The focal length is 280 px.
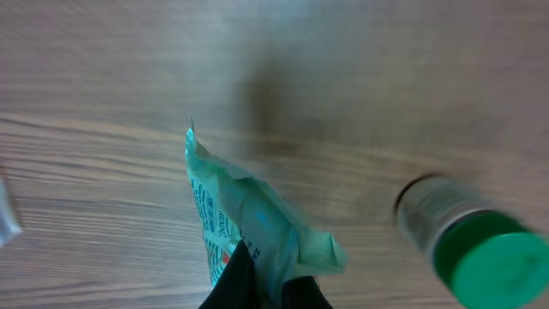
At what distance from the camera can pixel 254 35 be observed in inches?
7.83

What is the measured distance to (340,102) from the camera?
218mm

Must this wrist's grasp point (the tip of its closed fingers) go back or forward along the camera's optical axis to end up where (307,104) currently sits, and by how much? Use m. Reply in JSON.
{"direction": "forward", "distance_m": 0.123}

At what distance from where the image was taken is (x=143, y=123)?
0.716 feet

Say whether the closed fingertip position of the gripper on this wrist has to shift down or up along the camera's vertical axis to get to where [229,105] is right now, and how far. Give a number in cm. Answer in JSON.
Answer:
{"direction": "up", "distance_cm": 7.2}

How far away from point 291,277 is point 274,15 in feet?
0.590

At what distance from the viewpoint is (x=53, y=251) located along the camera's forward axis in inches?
10.17

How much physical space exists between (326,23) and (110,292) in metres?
0.318

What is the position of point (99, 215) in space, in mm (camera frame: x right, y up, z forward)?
(-154, -55, 246)

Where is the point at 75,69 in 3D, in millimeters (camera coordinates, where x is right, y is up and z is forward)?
(-144, 61, 203)

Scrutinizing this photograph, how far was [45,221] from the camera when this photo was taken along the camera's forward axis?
24.7 centimetres

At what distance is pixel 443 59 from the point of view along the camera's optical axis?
0.209 m

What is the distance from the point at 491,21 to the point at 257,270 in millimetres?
242

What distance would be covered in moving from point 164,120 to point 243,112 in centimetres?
6.2

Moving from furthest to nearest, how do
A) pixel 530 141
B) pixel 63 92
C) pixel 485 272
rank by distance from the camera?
pixel 530 141 > pixel 63 92 > pixel 485 272

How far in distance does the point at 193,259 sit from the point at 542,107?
1.079 feet

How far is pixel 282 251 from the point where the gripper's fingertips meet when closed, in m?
0.024

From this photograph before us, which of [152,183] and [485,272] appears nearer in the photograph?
[485,272]

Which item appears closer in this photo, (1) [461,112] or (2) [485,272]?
(2) [485,272]

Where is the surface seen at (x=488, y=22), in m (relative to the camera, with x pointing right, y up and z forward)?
(0.158, 0.095, 0.201)

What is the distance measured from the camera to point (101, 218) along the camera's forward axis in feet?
0.810

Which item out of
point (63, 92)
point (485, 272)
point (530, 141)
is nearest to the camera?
point (485, 272)

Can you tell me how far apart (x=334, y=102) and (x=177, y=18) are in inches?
5.12

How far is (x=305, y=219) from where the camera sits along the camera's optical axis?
254 millimetres

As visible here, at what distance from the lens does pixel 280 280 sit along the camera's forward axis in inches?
2.79

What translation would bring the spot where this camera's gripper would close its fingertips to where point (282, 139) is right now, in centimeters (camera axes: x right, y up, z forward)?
(0.9, 4.6, 13.2)

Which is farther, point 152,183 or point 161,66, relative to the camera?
point 152,183
